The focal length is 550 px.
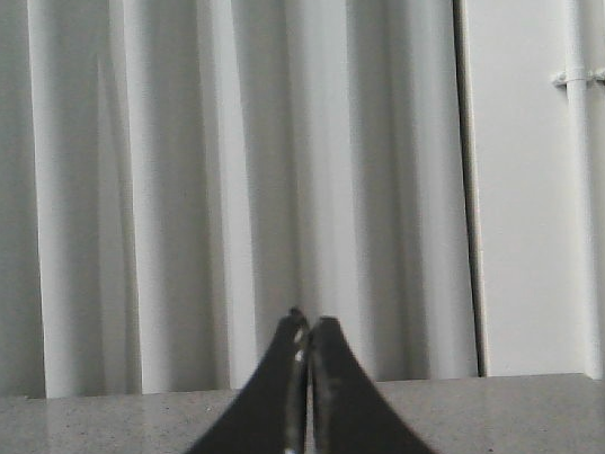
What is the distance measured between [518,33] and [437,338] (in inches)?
15.68

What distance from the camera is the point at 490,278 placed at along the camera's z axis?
26.91 inches

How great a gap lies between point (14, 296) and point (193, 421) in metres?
0.343

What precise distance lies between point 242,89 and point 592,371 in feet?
1.795

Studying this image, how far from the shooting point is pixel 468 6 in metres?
0.696

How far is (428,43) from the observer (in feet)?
2.303

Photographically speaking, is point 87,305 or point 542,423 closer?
point 542,423

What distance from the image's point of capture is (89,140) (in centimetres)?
76.1

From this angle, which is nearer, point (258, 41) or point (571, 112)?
point (571, 112)

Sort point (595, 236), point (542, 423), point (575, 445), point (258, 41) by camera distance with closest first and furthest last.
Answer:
point (575, 445), point (542, 423), point (595, 236), point (258, 41)

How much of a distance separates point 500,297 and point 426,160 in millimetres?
194

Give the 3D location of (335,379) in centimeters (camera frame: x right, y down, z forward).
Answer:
(0.5, 2.4, 8.8)

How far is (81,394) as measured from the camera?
74.8 cm

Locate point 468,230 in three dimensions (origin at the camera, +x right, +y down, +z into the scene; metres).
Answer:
(0.212, 0.004, 0.706)

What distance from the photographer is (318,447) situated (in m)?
0.075

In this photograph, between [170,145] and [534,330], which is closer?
[534,330]

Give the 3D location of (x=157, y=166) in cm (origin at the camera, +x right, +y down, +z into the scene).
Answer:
(-19.3, -8.1, 73.1)

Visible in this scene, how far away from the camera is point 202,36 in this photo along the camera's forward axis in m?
0.743

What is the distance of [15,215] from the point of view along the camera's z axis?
2.524ft

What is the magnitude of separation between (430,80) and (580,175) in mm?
215

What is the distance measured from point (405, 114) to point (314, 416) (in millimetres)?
665

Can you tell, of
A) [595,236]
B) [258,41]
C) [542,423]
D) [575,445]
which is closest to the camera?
[575,445]

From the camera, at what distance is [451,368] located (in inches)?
27.38
